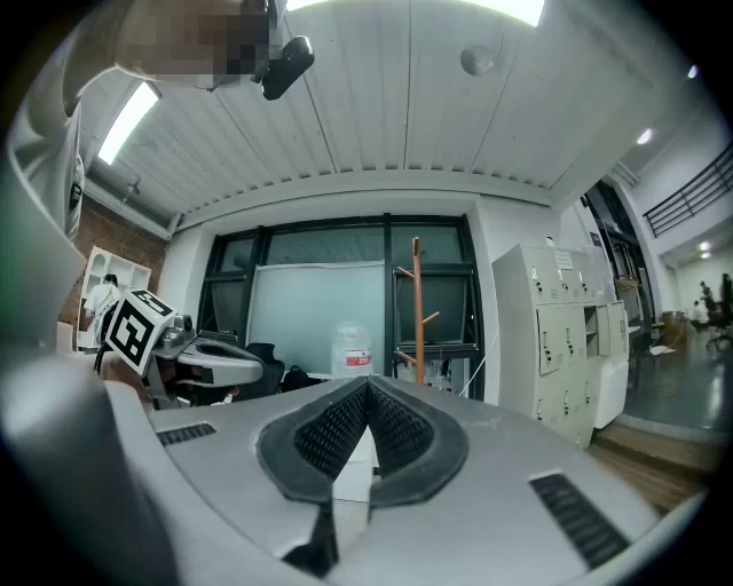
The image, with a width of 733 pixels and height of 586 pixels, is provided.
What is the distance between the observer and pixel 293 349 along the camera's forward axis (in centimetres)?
173.1

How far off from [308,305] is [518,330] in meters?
1.94

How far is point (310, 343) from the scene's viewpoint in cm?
172.9

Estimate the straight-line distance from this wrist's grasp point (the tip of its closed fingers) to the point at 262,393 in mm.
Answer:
1649

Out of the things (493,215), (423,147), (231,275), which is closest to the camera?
(423,147)

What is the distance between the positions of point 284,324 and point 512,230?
8.849 feet

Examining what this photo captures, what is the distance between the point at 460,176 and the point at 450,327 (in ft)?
5.56

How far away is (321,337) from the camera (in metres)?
1.74

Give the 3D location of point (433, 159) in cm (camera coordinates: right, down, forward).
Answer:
(66.8, -136.1, 147.8)

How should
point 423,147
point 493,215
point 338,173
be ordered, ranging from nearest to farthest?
point 423,147, point 493,215, point 338,173

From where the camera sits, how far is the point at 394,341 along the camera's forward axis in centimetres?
160.2

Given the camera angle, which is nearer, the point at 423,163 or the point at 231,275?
the point at 423,163

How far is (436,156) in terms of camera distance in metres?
1.43

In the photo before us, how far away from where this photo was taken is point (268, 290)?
1.94 m

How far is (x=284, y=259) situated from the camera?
6.971 ft

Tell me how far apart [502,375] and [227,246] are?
3.91m

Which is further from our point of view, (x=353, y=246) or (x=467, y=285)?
(x=353, y=246)

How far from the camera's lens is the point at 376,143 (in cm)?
135.0

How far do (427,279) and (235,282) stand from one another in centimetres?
248.6

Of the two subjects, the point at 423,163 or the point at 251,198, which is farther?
the point at 251,198

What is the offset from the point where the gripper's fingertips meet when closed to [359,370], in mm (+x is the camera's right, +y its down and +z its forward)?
(-56, 454, 936)

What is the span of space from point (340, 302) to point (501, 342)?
61.55 inches

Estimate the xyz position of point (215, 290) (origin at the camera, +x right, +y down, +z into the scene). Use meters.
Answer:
(-2.292, -0.009, 2.092)

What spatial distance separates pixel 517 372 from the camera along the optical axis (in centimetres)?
97.0

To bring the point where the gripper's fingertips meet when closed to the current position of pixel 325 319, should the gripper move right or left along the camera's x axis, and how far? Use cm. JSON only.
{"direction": "left", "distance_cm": 44.8}

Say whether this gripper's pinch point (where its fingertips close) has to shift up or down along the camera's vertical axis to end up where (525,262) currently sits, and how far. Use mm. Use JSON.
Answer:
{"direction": "up", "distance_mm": 249}

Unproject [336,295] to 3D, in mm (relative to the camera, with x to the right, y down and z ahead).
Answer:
(-353, 55, 1833)
